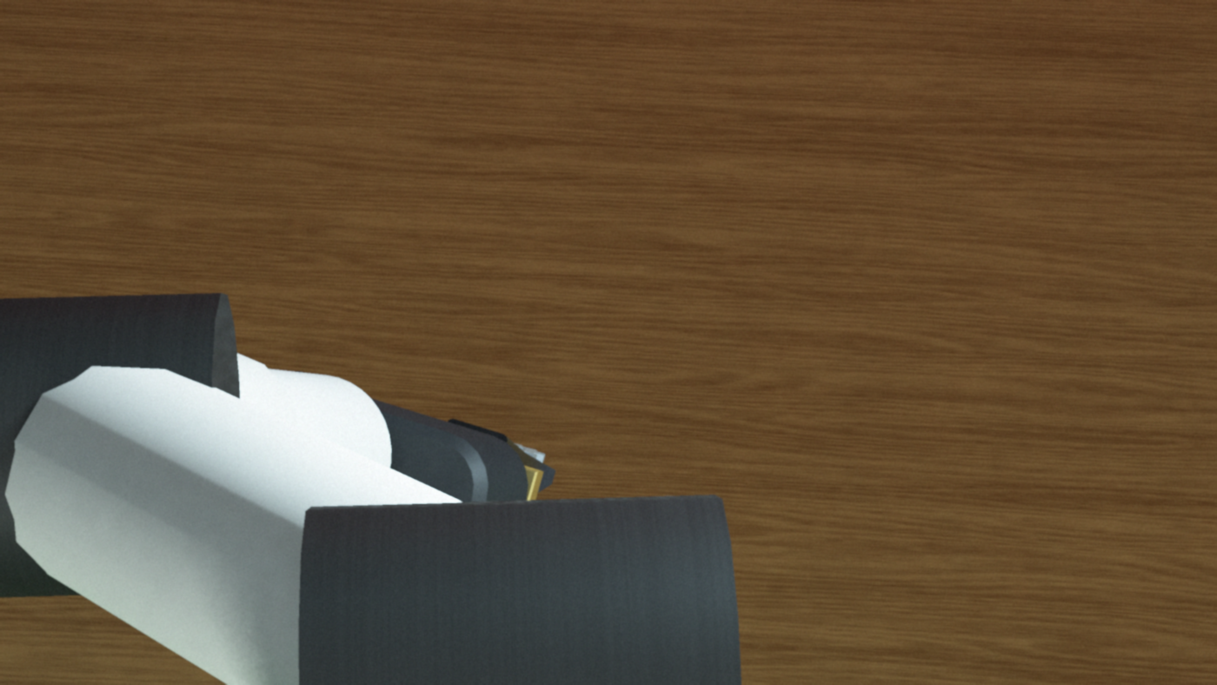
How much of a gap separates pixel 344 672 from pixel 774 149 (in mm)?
1848

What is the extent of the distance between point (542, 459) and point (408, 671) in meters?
0.41

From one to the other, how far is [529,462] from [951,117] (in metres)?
1.54

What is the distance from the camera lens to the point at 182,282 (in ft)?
6.94

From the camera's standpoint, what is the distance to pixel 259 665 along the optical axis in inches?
17.83

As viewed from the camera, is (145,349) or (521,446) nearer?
(145,349)

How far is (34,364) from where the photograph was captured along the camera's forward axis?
1.710 ft

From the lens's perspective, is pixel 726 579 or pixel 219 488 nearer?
pixel 726 579

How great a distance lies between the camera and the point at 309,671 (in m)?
0.40

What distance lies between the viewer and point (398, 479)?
0.46 meters

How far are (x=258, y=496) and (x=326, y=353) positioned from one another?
161.6cm

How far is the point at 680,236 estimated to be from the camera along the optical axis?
216.0 cm

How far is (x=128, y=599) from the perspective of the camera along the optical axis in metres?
0.49

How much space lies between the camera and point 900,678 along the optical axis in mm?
1883

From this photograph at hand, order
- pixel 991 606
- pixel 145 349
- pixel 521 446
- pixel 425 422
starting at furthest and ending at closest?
pixel 991 606 → pixel 521 446 → pixel 425 422 → pixel 145 349

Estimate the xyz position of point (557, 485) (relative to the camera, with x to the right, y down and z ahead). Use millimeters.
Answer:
(-40, 112, 1989)

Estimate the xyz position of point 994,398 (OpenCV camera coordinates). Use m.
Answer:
(0.311, 0.045, 2.054)

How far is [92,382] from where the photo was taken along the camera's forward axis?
0.52 m

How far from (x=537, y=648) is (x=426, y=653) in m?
0.02

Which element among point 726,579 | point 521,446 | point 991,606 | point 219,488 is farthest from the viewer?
point 991,606

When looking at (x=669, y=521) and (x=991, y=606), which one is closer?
(x=669, y=521)

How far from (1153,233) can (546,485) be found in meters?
1.46

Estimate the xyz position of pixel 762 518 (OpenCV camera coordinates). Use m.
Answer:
(0.119, 0.136, 1.973)
